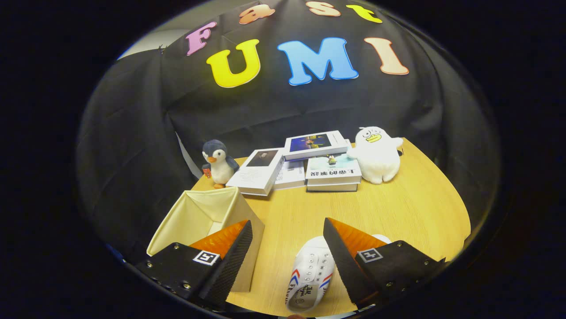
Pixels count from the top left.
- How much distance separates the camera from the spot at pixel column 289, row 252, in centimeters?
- 29.8 cm
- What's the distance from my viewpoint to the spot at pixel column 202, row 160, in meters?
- 1.026 m
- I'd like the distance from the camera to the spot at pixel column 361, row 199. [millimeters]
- 382 mm
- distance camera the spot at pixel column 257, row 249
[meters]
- 0.312 m
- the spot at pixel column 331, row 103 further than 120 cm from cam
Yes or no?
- no
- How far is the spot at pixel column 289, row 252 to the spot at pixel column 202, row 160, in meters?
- 1.043 m
